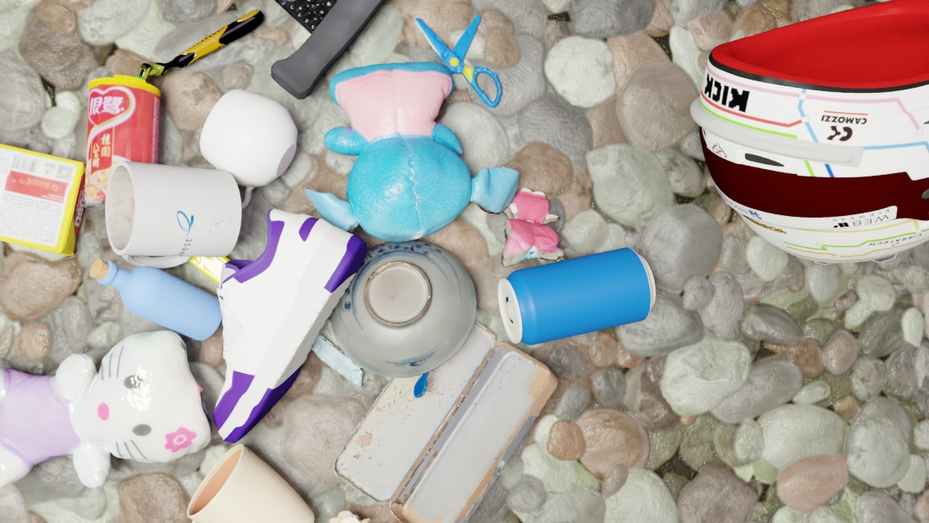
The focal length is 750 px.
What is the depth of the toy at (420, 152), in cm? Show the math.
Edges: (305, 192), (517, 191)
Physical size ≈ 21.3 cm
Size in the image = sqrt((517 - 305)^2 + (192 - 191)^2) = 212 px
Depth = focal length * physical size / size in the image = 750 * 21.3 / 212 = 75.4 cm
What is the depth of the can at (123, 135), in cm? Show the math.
Edges: (107, 77), (102, 202)
Physical size ≈ 12.3 cm
Size in the image = sqrt((107 - 102)^2 + (202 - 77)^2) = 125 px
Depth = focal length * physical size / size in the image = 750 * 12.3 / 125 = 73.8 cm
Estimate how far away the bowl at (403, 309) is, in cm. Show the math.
Edges: (331, 315), (476, 314)
Physical size ≈ 14.4 cm
Size in the image = sqrt((476 - 331)^2 + (315 - 314)^2) = 145 px
Depth = focal length * physical size / size in the image = 750 * 14.4 / 145 = 74.5 cm
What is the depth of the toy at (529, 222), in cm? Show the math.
Edges: (524, 187), (524, 260)
Physical size ≈ 7.7 cm
Size in the image = 260 - 187 = 73 px
Depth = focal length * physical size / size in the image = 750 * 7.7 / 73 = 79.1 cm
